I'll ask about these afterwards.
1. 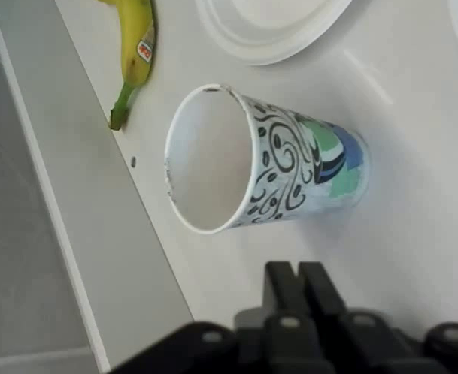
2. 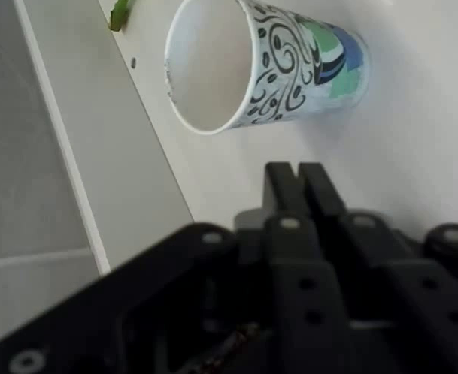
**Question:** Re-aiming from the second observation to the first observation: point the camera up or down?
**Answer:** Up

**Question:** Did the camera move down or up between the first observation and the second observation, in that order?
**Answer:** Down

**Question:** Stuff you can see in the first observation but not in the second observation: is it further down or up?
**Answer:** Up

